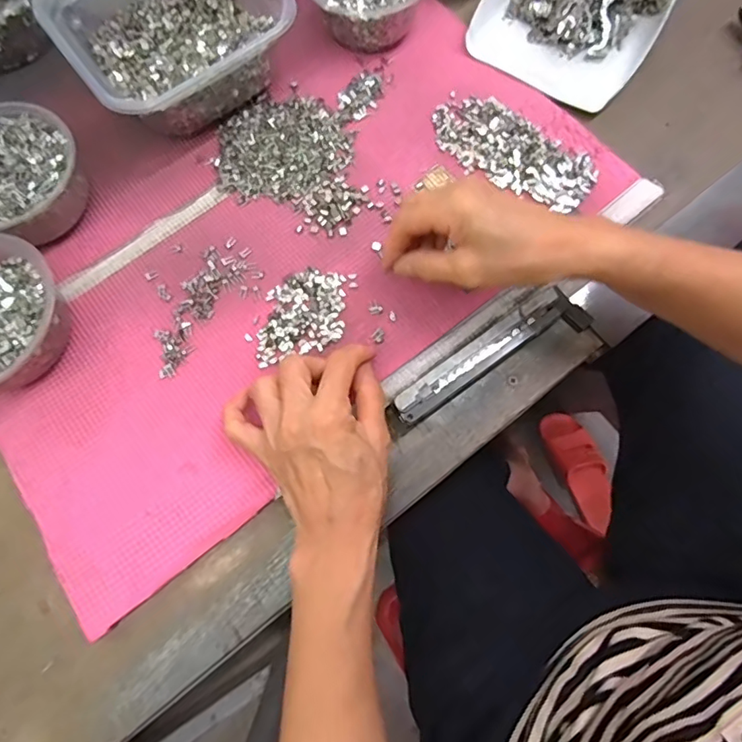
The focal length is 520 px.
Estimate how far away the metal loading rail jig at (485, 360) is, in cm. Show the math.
Edges: (392, 403), (571, 303)
Physical span ≈ 14.9 cm
Apparent span = sqrt((571 - 392)^2 + (403 - 303)^2) = 205 px
Distance = focal length * physical span / apparent span = 520 * 14.9 / 205 = 37.8 cm
